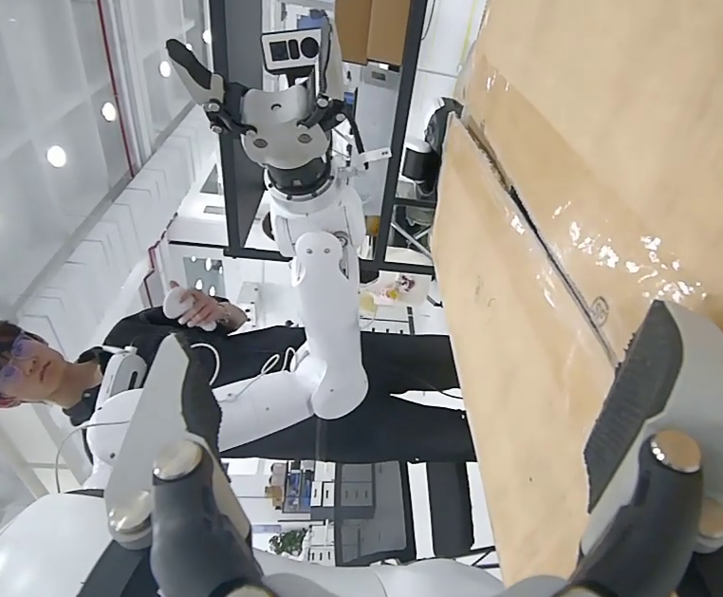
How far back from the lens is pixel column 201, row 232? Round it.
~4.7 meters
Pixel column 39, row 104 and pixel column 491, row 259: which of them is farther from the lens?
pixel column 39, row 104
Please report the distance between the lens and pixel column 122, row 67. Round it.
~4.3 meters
